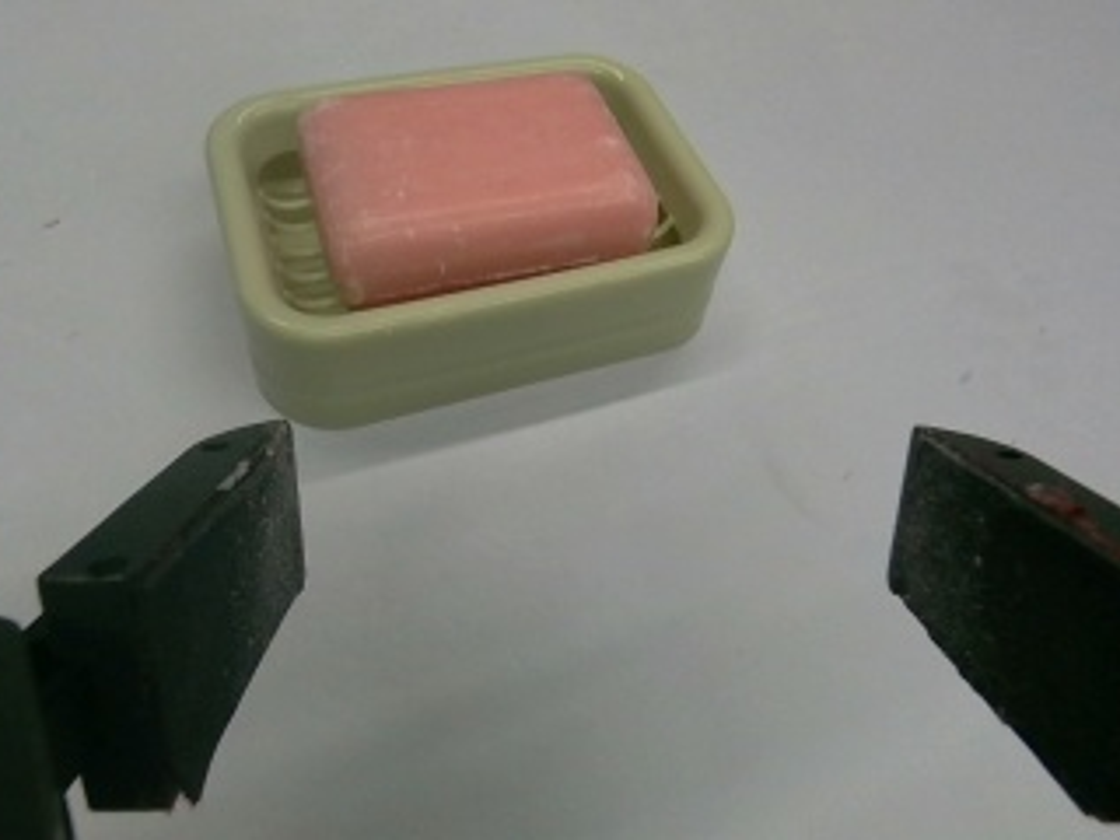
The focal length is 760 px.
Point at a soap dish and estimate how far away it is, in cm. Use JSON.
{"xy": [355, 365], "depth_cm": 16.8}
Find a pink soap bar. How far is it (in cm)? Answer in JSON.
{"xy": [477, 176], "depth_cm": 17.1}
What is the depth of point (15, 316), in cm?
19.2
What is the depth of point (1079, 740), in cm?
6.9
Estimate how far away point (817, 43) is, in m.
0.295
